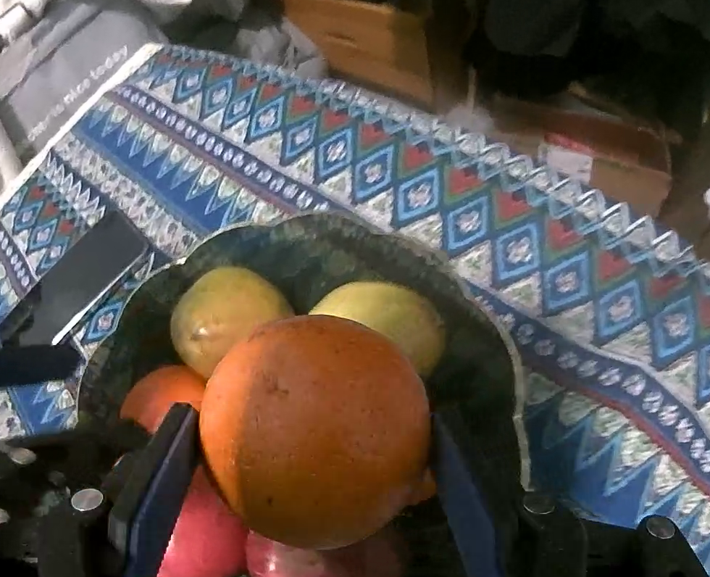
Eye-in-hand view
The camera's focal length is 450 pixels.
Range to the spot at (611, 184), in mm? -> 526 millimeters
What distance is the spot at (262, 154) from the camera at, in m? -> 0.333 meters
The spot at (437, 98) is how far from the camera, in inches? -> 29.9 inches
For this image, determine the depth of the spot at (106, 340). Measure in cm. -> 24.1 centimeters
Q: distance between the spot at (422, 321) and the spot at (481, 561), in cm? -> 13.3 centimeters
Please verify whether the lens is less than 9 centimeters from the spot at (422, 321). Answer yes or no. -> No
